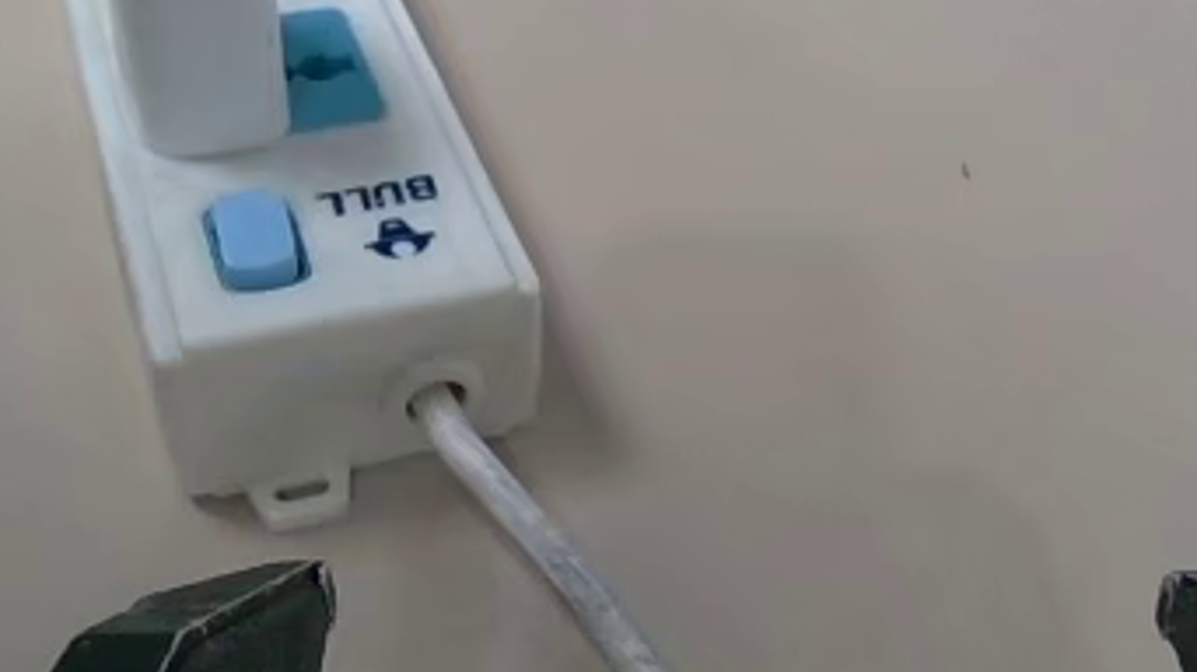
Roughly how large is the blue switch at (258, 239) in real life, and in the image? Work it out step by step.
Real span ≈ 1.2 cm
Endpoints: (212, 251), (297, 230)
Apparent span = √((297 − 212)² + (251 − 230)²) = 88 px
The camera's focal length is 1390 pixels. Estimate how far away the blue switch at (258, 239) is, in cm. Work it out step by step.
Depth = focal length × real span ÷ apparent span = 1390 × 1.2 ÷ 88 = 19.0 cm
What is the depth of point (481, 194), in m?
0.203
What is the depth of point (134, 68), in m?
0.191
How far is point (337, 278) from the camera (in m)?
0.189
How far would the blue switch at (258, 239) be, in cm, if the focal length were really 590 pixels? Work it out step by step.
Depth = focal length × real span ÷ apparent span = 590 × 1.2 ÷ 88 = 8.0 cm
